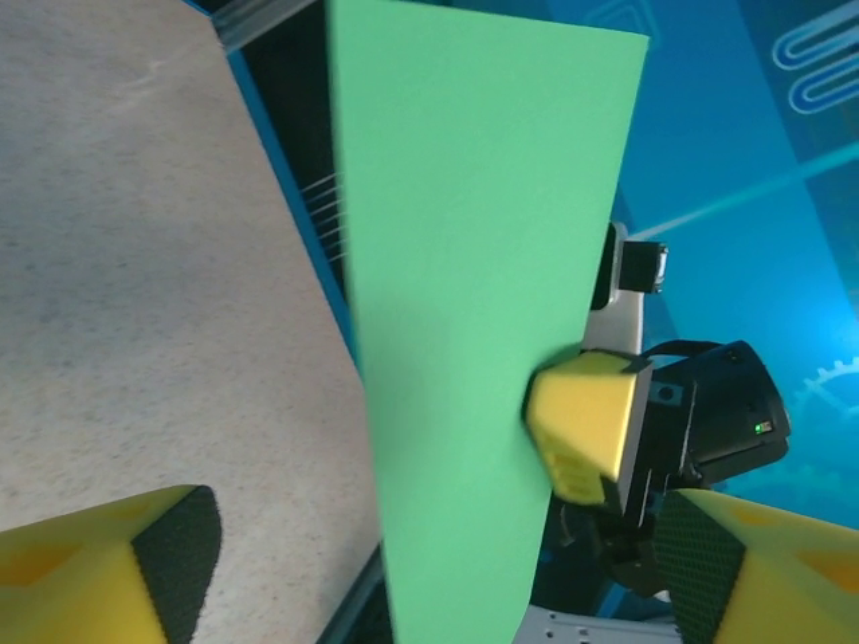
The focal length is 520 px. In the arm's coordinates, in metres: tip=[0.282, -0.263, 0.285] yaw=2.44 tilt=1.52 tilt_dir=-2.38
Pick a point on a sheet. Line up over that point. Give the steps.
Sheet: pixel (470, 324)
Spot straight below the gripper: left of the picture
Error right in the picture: about -0.006 m (measured in the arm's xy plane; from this camera angle, the point appears right of the landing spot)
Error up in the picture: about 0.044 m
Picture right, in the arm's axes = (cos(yaw), sin(yaw)) = (cos(2.44), sin(2.44)) = (-0.764, 0.645)
Picture up, in the arm's axes = (-sin(yaw), cos(yaw)) = (-0.645, -0.764)
Move = error right * picture right + error up * picture up = -0.006 * (-0.764, 0.645) + 0.044 * (-0.645, -0.764) = (-0.024, -0.037) m
Target = tip + move = (0.282, -0.263) + (-0.024, -0.037) = (0.258, -0.300) m
Distance to move = sqrt((-0.024)^2 + (-0.037)^2) = 0.044 m
Already lined up (within 0.02 m)? 0.044 >= 0.02, so no
